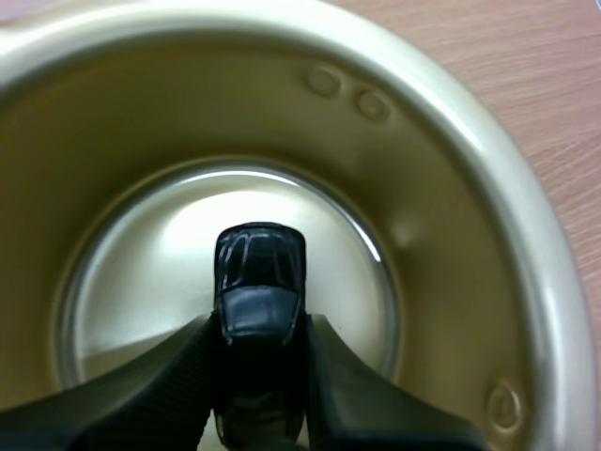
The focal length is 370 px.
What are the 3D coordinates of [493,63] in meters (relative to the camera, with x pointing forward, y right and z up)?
(0.168, 0.089, 0.077)

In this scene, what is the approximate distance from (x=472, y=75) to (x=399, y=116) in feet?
0.324

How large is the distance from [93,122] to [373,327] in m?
0.117

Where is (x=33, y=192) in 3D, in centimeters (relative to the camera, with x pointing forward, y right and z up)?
(10.7, -8.0, 1.1)

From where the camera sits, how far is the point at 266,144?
0.137 meters

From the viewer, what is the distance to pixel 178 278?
5.46 inches

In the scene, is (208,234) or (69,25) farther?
(208,234)

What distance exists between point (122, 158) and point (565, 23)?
209mm

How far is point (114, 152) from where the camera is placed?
0.120m

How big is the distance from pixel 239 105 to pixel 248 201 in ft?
0.132

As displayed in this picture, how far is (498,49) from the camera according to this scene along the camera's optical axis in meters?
0.169

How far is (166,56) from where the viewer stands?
0.094m

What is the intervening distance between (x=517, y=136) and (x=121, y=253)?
175 mm

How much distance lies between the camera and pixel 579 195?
0.159m

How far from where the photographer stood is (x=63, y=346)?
0.130 m

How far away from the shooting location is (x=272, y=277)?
0.104 meters

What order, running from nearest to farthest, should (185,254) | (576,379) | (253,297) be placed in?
1. (576,379)
2. (253,297)
3. (185,254)

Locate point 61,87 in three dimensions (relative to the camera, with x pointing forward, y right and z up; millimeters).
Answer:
(90, -60, 35)

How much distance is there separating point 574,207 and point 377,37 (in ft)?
0.424

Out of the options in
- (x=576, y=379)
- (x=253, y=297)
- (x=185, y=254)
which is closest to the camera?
(x=576, y=379)

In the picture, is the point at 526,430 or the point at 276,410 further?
the point at 276,410

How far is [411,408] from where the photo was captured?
0.059 metres

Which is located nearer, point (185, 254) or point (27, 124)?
point (27, 124)
